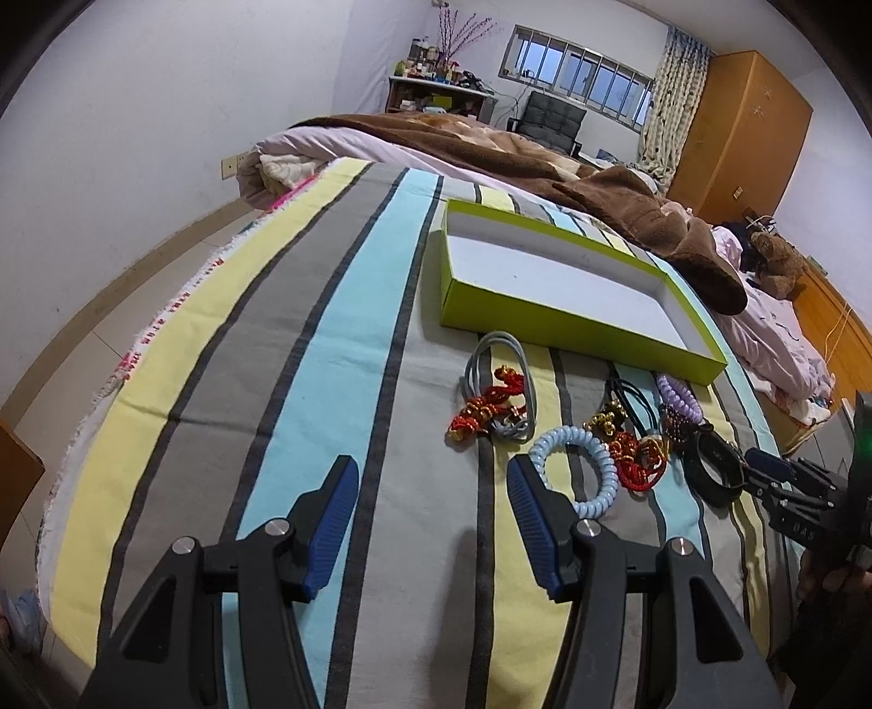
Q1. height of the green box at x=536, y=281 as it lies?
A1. around 1.3 inches

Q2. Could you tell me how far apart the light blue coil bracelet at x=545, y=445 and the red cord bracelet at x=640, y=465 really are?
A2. around 2.6 inches

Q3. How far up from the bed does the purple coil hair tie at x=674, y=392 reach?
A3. around 0.7 inches

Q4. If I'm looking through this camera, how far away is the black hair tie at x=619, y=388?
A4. around 8.0 inches

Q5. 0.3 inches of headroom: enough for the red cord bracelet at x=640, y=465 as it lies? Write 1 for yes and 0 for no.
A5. 0

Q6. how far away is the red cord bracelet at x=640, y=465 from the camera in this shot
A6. around 6.4 inches

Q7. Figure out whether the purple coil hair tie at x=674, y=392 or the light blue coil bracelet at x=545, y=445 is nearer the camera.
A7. the light blue coil bracelet

